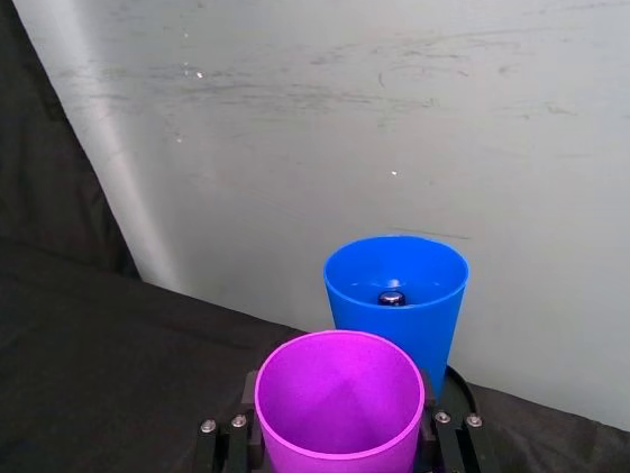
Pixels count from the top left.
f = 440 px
> Looking at this photo, what's the depth of pixel [119, 428]?
35.0 centimetres
> Is pixel [136, 243] less than 200 centimetres away from where the picture was taken?
yes
> quick check: pixel [337, 92] or pixel [83, 58] closer to cam?
pixel [337, 92]
> From where this photo was taken, how far away is pixel [421, 294]?
23.4 centimetres
> Guess how far pixel [568, 430] is from the lens.
30.8 centimetres
> Find the depth of pixel [394, 463].
10.3 centimetres
> How much distance lies between pixel [421, 294] and pixel [337, 92], point to point?
43.0 centimetres
> How far is it from pixel [568, 430] over to pixel [83, 58]?
90.2 centimetres
